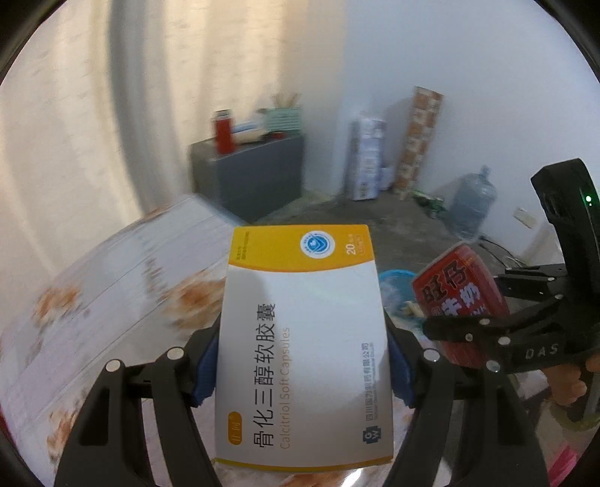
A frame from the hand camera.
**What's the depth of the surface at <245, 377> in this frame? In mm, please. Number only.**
78

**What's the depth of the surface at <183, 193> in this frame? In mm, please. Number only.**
971

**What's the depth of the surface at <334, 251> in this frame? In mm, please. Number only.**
111

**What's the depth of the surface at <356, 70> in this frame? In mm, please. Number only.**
903

